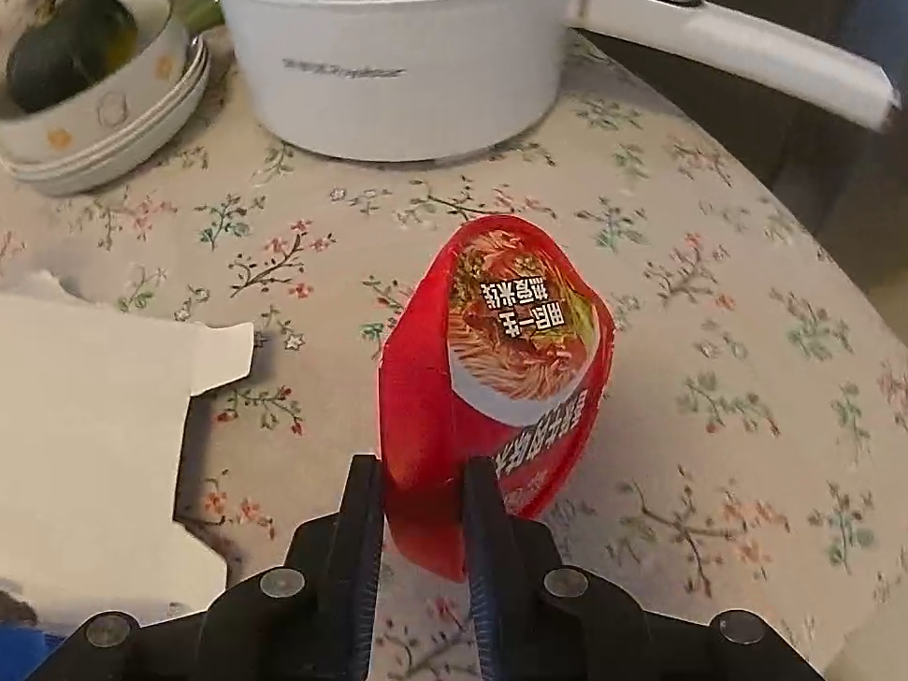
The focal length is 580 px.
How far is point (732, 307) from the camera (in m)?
0.27
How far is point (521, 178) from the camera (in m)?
0.32
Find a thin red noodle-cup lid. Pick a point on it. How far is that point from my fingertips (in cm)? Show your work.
Where the fingertips would meet: pixel (427, 485), depth ≈ 12.9 cm
Thin red noodle-cup lid: pixel (505, 362), depth ≈ 12.5 cm
Forward = object depth - fingertip depth = 12.5 - 12.9 = -0.4 cm
Right of the fingertips ≈ 1.7 cm
Down from the fingertips ≈ -2.9 cm
Total distance = sqrt(forward^2 + right^2 + down^2) = sqrt((-0.4)^2 + 1.7^2 + (-2.9)^2) = 3.4 cm
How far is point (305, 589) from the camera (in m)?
0.08
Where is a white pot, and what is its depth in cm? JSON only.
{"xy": [402, 44], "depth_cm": 25.0}
